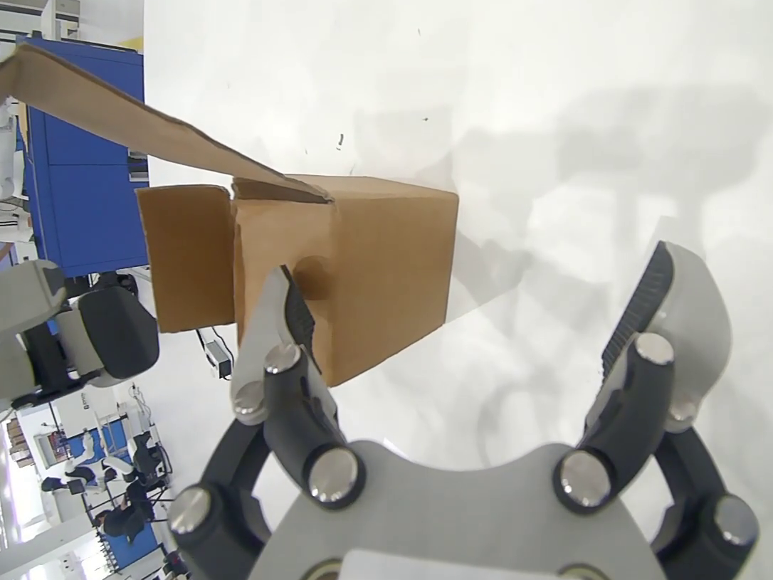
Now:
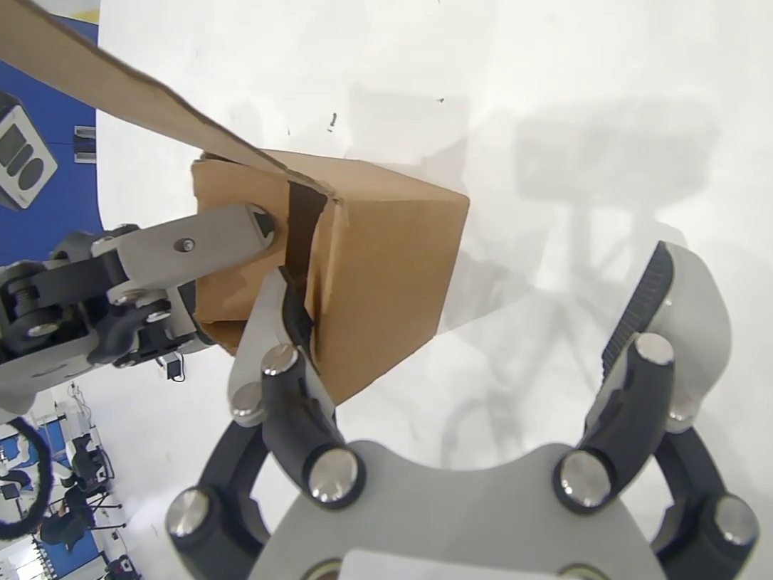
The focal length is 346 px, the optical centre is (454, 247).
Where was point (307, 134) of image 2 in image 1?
[320, 153]
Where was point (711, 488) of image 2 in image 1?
on the gripper
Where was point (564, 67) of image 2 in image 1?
[531, 82]
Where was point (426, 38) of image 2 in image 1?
[414, 62]
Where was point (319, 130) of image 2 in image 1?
[329, 149]
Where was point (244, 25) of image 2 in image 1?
[264, 57]
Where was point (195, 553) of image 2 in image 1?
on the gripper
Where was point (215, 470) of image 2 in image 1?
on the gripper
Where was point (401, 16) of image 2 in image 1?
[393, 44]
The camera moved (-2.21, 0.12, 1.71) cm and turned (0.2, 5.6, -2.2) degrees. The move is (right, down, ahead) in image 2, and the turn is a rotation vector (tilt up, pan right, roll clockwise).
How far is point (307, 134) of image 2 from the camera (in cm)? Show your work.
Match in image 1: (320, 153)
Lens distortion: small
With the camera's turn undone = (320, 153) rotated by (-0.2, -5.6, 2.2) degrees = (284, 144)
Disparity in x = 284 − 307 = -23 px
Pixels from centre = 284 − 454 = -170 px
Depth = (focal length × move right − pixels from centre × move ahead) / disparity = (346 × (-2.21) − (-170) × 1.71) / (-23) = (-764.66 − (-290.7)) / (-23) = -473.96 / (-23) = 20.6 cm
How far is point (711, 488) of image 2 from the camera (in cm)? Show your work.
Match in image 1: it moves with the camera, so can't triangulate
Depth by eye ≈ 7.1 cm
